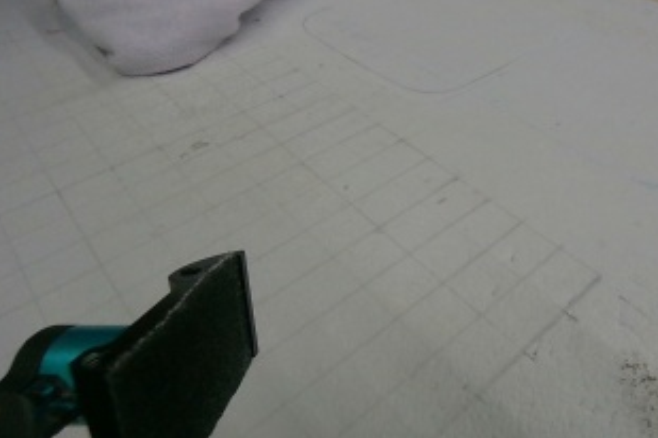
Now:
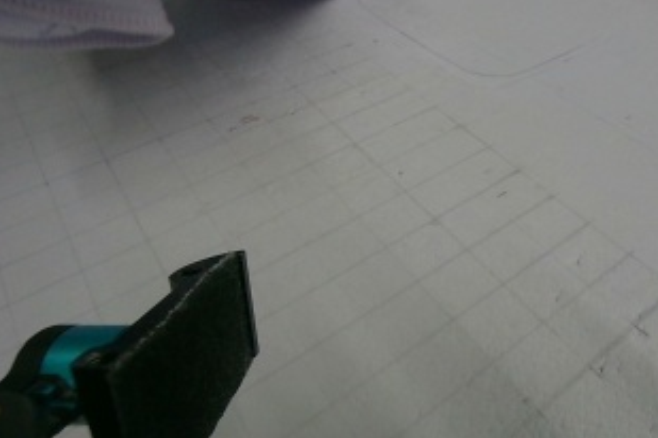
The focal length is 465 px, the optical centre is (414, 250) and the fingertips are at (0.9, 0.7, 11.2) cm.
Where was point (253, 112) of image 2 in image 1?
[203, 138]
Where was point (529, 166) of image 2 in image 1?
[466, 174]
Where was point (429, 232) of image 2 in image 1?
[373, 240]
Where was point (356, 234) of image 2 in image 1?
[305, 247]
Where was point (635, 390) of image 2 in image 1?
[565, 369]
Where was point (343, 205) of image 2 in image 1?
[292, 220]
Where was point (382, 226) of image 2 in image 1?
[329, 237]
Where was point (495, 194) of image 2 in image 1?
[435, 201]
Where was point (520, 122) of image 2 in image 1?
[458, 133]
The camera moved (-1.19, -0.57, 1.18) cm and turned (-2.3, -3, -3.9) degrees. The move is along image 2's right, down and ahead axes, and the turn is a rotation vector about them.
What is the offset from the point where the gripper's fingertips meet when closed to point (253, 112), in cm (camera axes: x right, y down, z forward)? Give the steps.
Same point in image 1: (203, 138)
Lens distortion: small
Without the rotation = (203, 138) rotated by (2.3, 3, 3.9) degrees = (238, 108)
Parallax in x = 238 − 253 = -15 px
Pixels from centre = 238 − 414 = -176 px
Depth = (focal length × move right − pixels from centre × move ahead) / parallax = (465 × (-1.19) − (-176) × 1.18) / (-15) = (-553.35 − (-207.68)) / (-15) = -345.67 / (-15) = 23.0 cm
Right of the camera = (x − centre x) × depth / focal length = (253 − 414) × 23.0 / 465 = -8.0 cm
Down from the camera = (y − centre y) × depth / focal length = (112 − 250) × 23.0 / 465 = -6.8 cm
From the fingertips = (right, down, depth) − fingertips = (-8.0, -6.8, 23.0) − (0.9, 0.7, 11.2) = (-8.9, -7.5, 11.8) cm
Between the fingers? no
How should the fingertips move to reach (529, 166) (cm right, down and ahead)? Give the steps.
Same point in image 1: (466, 174)
Lens distortion: small
Without the rotation = (466, 174) rotated by (2.3, 3, 3.9) degrees = (497, 159)
Parallax in x = 497 − 529 = -32 px
Pixels from centre = 497 − 414 = 83 px
Depth = (focal length × move right − pixels from centre × move ahead) / parallax = (465 × (-1.19) − 83 × 1.18) / (-32) = (-553.35 − 97.94) / (-32) = -651.29 / (-32) = 20.4 cm
Right of the camera = (x − centre x) × depth / focal length = (529 − 414) × 20.4 / 465 = 5.0 cm
Down from the camera = (y − centre y) × depth / focal length = (166 − 250) × 20.4 / 465 = -3.7 cm
From the fingertips = (right, down, depth) − fingertips = (5.0, -3.7, 20.4) − (0.9, 0.7, 11.2) = (4.1, -4.4, 9.2) cm
Between the fingers? no
